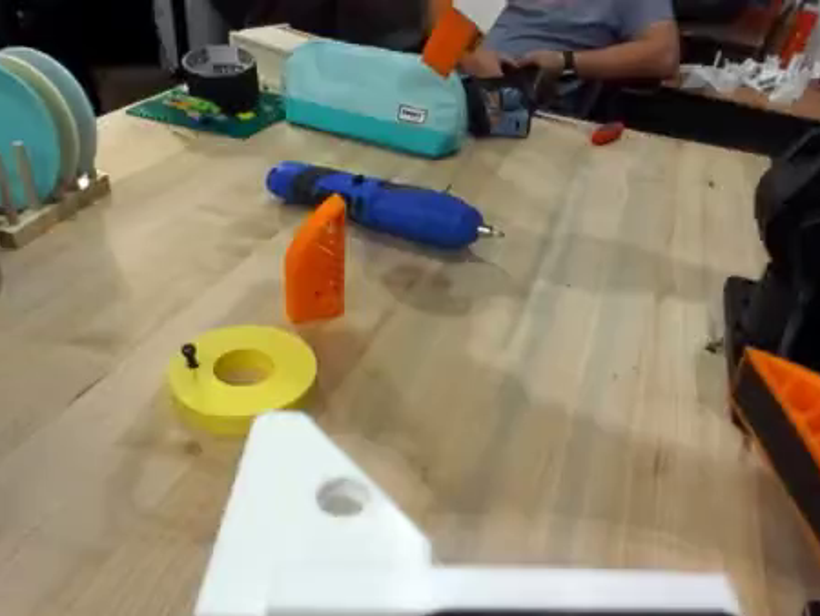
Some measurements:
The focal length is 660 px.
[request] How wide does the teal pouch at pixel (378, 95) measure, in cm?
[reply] 10.3 centimetres
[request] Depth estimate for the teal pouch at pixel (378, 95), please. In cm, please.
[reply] 76.1 centimetres
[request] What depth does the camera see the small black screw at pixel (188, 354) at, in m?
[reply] 0.400 metres
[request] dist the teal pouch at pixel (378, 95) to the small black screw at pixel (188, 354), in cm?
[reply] 46.9 centimetres
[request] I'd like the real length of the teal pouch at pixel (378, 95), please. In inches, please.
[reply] 9.0 inches
